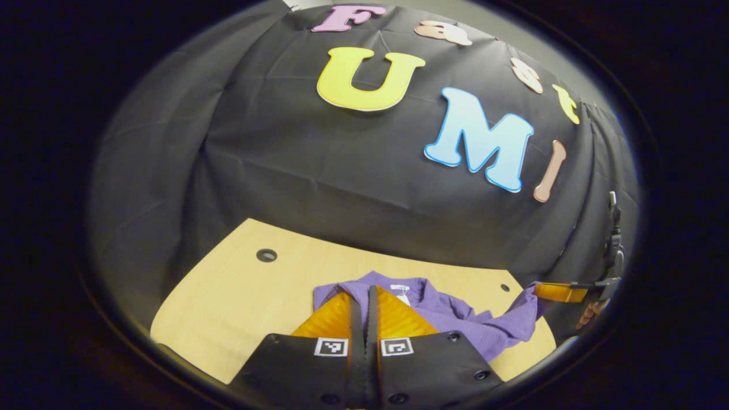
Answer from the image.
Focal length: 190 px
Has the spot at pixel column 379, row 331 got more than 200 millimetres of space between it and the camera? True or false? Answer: False.
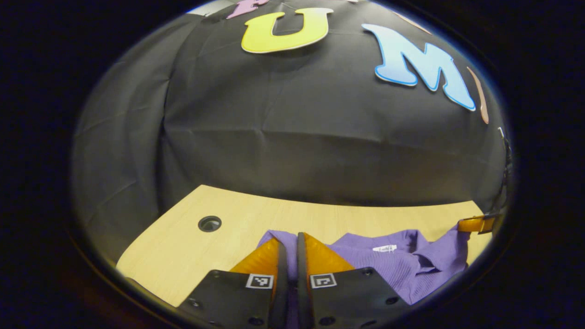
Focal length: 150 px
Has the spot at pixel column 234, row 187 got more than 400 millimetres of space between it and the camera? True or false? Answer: True.
